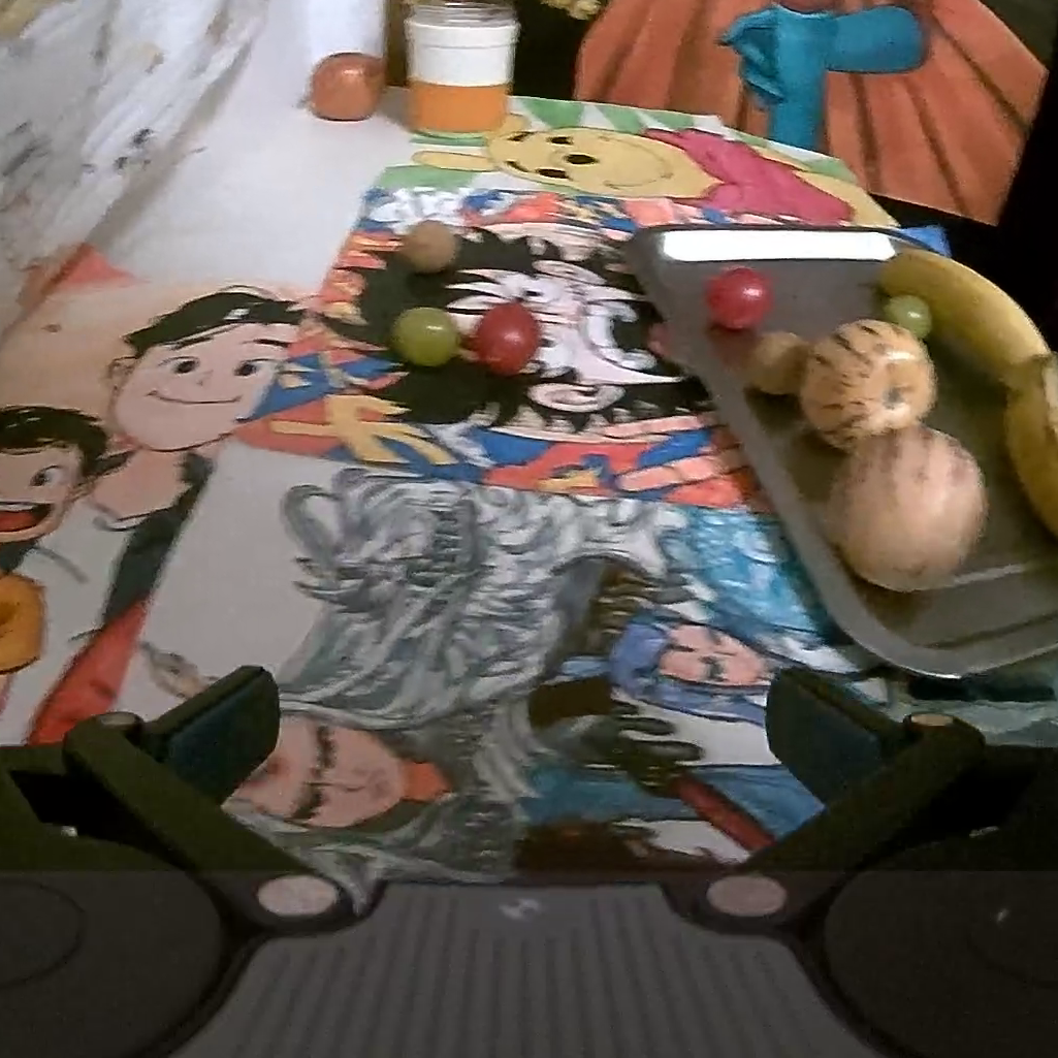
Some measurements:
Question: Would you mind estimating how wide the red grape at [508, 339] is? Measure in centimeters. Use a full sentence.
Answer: The real width of the red grape at [508, 339] is roughly 2.6 cm.

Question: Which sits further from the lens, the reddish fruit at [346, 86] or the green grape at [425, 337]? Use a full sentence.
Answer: Of the green grape at [425, 337] and the reddish fruit at [346, 86], the more remote from the camera is the reddish fruit.

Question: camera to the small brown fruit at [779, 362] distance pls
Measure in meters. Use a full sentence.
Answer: Measured from the camera, the small brown fruit at [779, 362] is 0.306 m away.

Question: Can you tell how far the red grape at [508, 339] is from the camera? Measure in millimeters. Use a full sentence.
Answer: Along the camera's viewing axis, the red grape at [508, 339] is 298 mm out.

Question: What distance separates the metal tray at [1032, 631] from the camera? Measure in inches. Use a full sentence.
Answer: The distance between the lens and the metal tray at [1032, 631] is 8.3 in.

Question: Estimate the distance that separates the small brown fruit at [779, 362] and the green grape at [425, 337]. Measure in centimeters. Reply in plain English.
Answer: Straight-line distance, the small brown fruit at [779, 362] to the green grape at [425, 337]: 14.7 cm.

